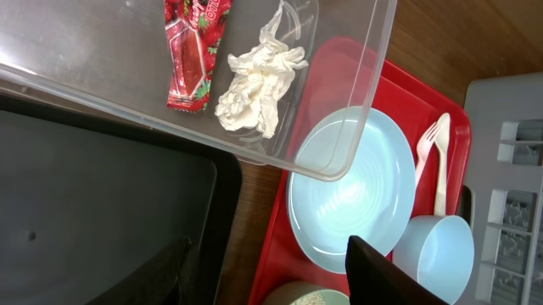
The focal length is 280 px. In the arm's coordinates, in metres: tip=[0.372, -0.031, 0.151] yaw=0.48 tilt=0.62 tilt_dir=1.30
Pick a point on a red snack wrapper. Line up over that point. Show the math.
Red snack wrapper: at (197, 17)
Going straight down, the gripper lands at: (189, 188)
Gap right in the image: about 0.001 m
Gap up in the image: about 0.141 m
Image right, in the arm's axes = (cos(yaw), sin(yaw)) = (cos(0.48), sin(0.48)) = (0.887, 0.462)
Image up, in the arm's axes = (-sin(yaw), cos(yaw)) = (-0.462, 0.887)
Move = gap right * image right + gap up * image up = 0.001 * (0.887, 0.462) + 0.141 * (-0.462, 0.887) = (-0.064, 0.126) m
New position = tip + move = (0.372, -0.031) + (-0.064, 0.126) = (0.308, 0.095) m
Distance to move = sqrt((-0.064)^2 + 0.126^2) = 0.141 m
Lined up before moving (within 0.02 m)? 0.141 >= 0.02, so no
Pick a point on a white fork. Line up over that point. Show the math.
White fork: at (427, 140)
Going straight down, the gripper lands at: (189, 188)
Gap right in the image: about 0.315 m
Gap up in the image: about 0.050 m
Image right, in the arm's axes = (cos(yaw), sin(yaw)) = (cos(0.48), sin(0.48)) = (0.887, 0.462)
Image up, in the arm's axes = (-sin(yaw), cos(yaw)) = (-0.462, 0.887)
Move = gap right * image right + gap up * image up = 0.315 * (0.887, 0.462) + 0.050 * (-0.462, 0.887) = (0.256, 0.190) m
New position = tip + move = (0.372, -0.031) + (0.256, 0.190) = (0.628, 0.159) m
Distance to move = sqrt(0.256^2 + 0.190^2) = 0.319 m
Lined up before moving (within 0.02 m)? 0.319 >= 0.02, so no
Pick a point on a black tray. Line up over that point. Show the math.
Black tray: at (61, 225)
Going straight down, the gripper lands at: (189, 188)
Gap right in the image: about -0.092 m
Gap up in the image: about -0.022 m
Image right, in the arm's axes = (cos(yaw), sin(yaw)) = (cos(0.48), sin(0.48)) = (0.887, 0.462)
Image up, in the arm's axes = (-sin(yaw), cos(yaw)) = (-0.462, 0.887)
Move = gap right * image right + gap up * image up = -0.092 * (0.887, 0.462) + (-0.022) * (-0.462, 0.887) = (-0.071, -0.062) m
New position = tip + move = (0.372, -0.031) + (-0.071, -0.062) = (0.301, -0.093) m
Distance to move = sqrt((-0.071)^2 + (-0.062)^2) = 0.094 m
Lined up before moving (within 0.02 m)? 0.094 >= 0.02, so no
